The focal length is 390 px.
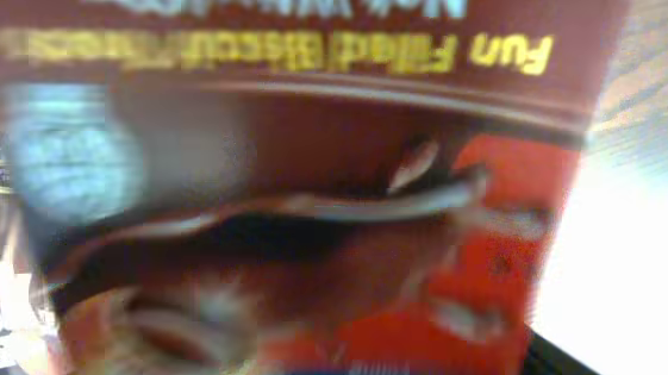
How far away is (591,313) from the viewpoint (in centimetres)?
29.4

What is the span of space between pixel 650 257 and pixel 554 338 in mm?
110

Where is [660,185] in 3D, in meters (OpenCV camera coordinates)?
(0.253, -0.002, 0.296)

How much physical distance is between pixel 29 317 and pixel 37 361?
0.019m

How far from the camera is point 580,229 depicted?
0.274 meters

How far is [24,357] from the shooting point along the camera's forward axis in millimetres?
149

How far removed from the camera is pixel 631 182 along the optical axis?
28.4 centimetres

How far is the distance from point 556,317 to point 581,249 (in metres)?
0.053

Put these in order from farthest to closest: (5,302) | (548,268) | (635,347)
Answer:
(635,347), (548,268), (5,302)

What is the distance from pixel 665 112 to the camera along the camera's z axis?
28.3 centimetres

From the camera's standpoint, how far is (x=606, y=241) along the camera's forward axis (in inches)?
11.24

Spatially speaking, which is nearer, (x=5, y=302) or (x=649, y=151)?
(x=5, y=302)

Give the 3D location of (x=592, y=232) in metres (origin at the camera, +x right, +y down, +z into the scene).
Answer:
(0.189, 0.033, 0.279)

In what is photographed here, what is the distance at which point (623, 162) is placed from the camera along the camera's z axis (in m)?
0.278

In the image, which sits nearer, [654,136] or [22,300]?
[22,300]

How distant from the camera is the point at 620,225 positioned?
28.8 centimetres

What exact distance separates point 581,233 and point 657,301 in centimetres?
12.2

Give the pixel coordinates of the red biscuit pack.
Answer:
[308, 217]
